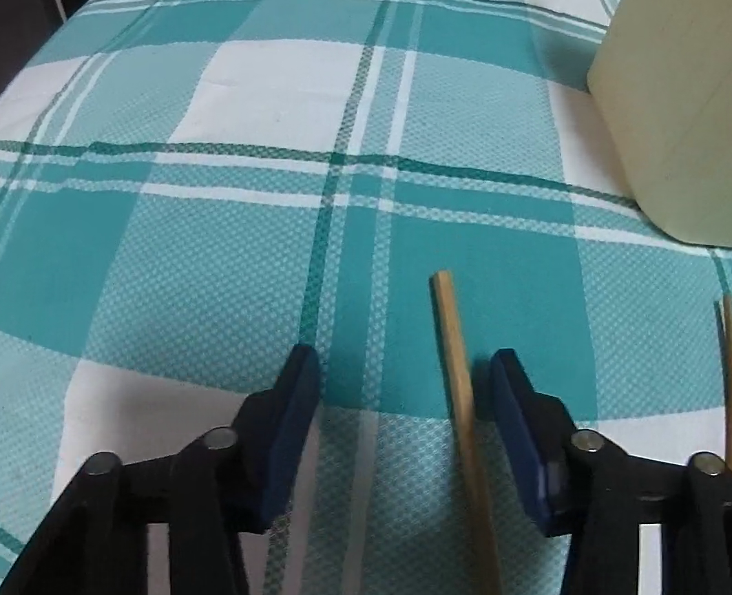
pixel [155, 296] camera depth - 0.135 m.
camera-to-pixel [584, 466] distance - 0.070 m.
pixel [633, 58] camera range - 0.142 m.
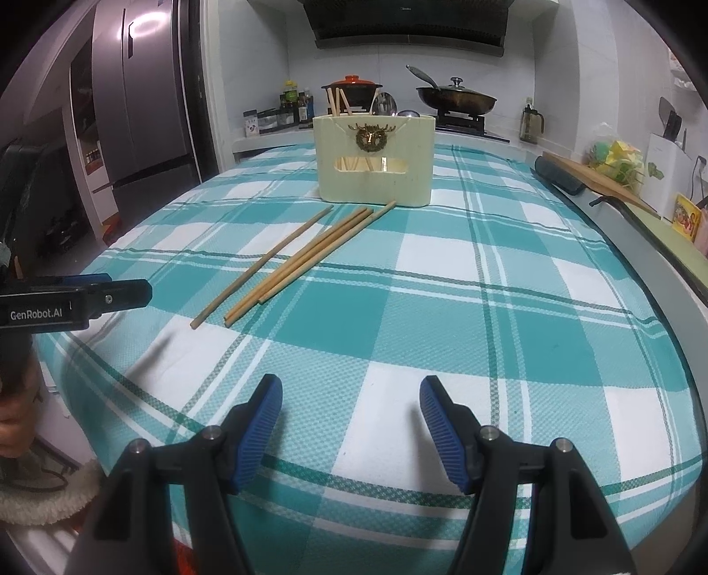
pixel [361, 277] camera depth - 0.229 m.
camera-to-pixel [290, 464] distance - 0.114 m.
pixel [170, 193] camera range - 0.981 m.
